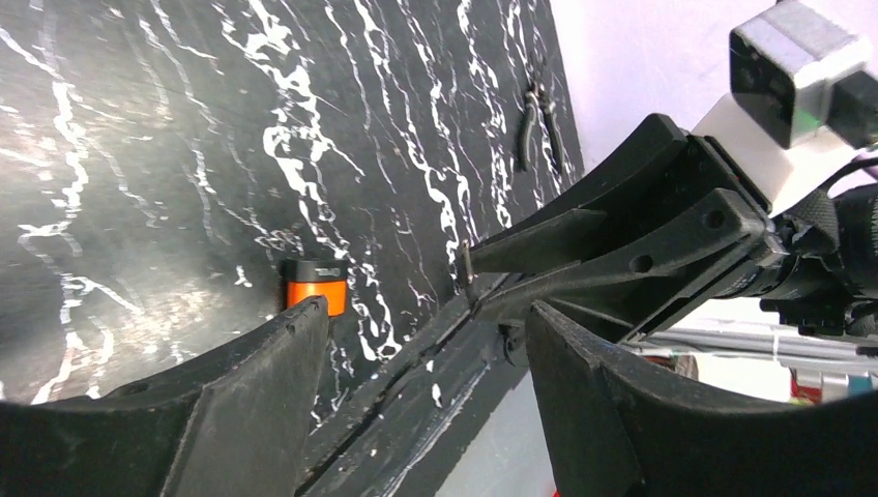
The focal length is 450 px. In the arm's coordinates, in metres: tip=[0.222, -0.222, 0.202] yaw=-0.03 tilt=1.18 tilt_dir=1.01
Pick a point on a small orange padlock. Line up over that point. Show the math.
Small orange padlock: at (315, 276)
Where the gripper would land: (184, 290)
Offset right in the picture ≈ 0.077 m
Offset up in the picture ≈ 0.008 m
Picture right, in the arm's axes = (cos(yaw), sin(yaw)) = (cos(-0.03), sin(-0.03)) = (1.000, -0.030)
Picture up, in the arm's axes = (-sin(yaw), cos(yaw)) = (0.030, 1.000)
Move = offset right * picture right + offset up * picture up = 0.077 * (1.000, -0.030) + 0.008 * (0.030, 1.000) = (0.077, 0.006) m
Target = tip + move = (0.222, -0.222) + (0.077, 0.006) = (0.299, -0.216) m
Length of the move = sqrt(0.077^2 + 0.006^2) = 0.077 m
Lined up already (within 0.02 m)? 0.077 >= 0.02, so no
